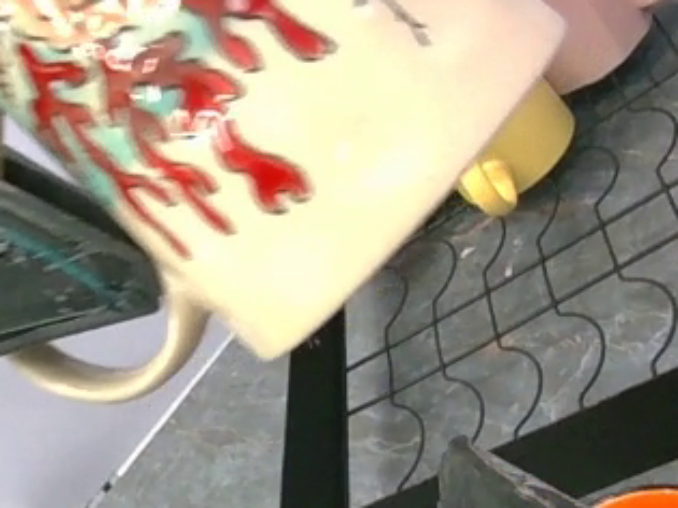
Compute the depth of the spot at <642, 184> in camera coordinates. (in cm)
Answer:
approx. 53.5 centimeters
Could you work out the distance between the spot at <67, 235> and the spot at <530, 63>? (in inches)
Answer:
approx. 4.0 inches
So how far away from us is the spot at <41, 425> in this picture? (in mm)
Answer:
approx. 800 millimeters
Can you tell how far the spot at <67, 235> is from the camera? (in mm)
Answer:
approx. 204 millimeters
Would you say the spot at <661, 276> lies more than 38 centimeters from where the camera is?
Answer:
yes
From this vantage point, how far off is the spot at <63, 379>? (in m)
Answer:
approx. 0.221 meters
